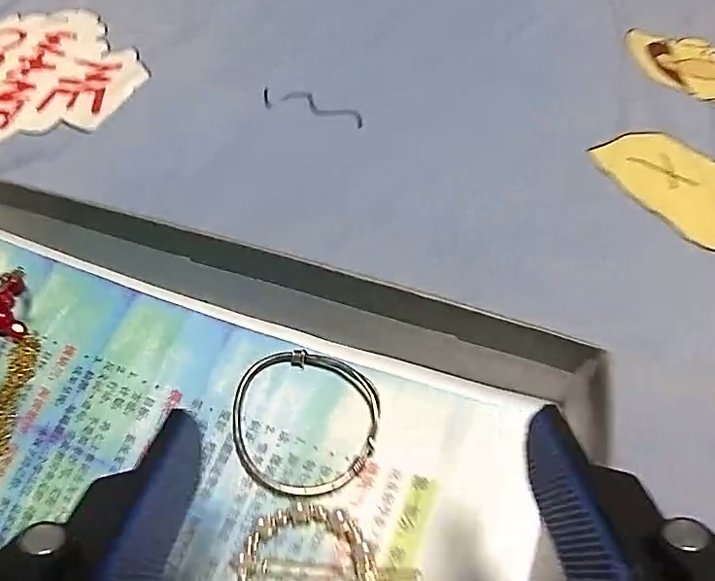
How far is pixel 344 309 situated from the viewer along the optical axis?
7.14 inches

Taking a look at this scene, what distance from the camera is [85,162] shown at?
0.249m

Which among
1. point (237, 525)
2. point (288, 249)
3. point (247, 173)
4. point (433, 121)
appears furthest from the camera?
point (433, 121)

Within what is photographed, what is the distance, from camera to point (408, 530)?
0.526 feet

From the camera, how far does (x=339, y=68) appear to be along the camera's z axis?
0.963ft

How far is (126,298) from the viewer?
0.204m

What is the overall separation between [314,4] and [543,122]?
0.163 m

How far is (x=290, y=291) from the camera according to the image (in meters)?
0.184

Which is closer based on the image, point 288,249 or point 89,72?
point 288,249

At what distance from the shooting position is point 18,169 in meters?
0.245

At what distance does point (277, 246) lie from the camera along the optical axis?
0.733 feet

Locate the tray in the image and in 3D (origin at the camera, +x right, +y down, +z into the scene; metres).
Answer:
(269, 256), at (-0.026, -0.010, 0.177)

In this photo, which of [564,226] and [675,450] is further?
[564,226]

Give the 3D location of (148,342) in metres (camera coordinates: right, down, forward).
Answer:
(-0.071, 0.018, 0.194)

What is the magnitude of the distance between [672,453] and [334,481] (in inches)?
4.41

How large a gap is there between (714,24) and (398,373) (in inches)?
15.27

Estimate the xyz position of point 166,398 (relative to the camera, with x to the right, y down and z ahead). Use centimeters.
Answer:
(-6.1, 3.5, 18.3)

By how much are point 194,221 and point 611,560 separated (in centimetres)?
19.9
